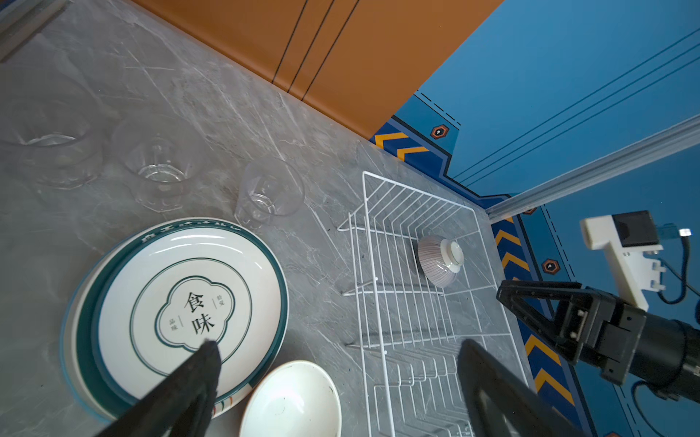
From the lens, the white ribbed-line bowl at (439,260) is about 52 centimeters away.
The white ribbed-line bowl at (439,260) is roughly 10 centimeters across.
